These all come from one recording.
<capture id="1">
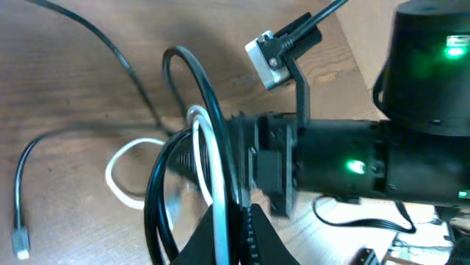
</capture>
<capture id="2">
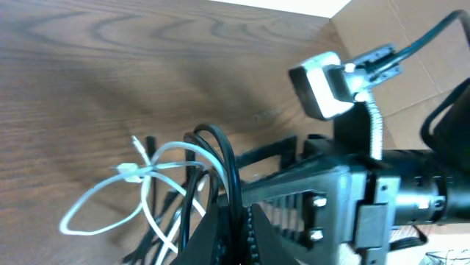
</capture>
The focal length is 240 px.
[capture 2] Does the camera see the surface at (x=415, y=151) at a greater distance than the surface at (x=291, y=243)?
Yes.
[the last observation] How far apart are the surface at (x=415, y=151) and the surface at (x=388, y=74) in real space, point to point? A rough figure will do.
7 cm.
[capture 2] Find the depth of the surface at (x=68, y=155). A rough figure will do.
31 cm.
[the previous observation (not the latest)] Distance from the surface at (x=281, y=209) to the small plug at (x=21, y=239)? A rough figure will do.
24 cm.
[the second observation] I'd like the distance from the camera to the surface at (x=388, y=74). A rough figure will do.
14 cm.
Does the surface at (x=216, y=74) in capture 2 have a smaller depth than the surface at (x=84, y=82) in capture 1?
No.
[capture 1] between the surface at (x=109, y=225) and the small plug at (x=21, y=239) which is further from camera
The surface at (x=109, y=225).
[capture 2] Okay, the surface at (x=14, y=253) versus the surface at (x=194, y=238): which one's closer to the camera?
The surface at (x=194, y=238).
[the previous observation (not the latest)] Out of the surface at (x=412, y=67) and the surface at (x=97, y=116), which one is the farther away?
The surface at (x=97, y=116).
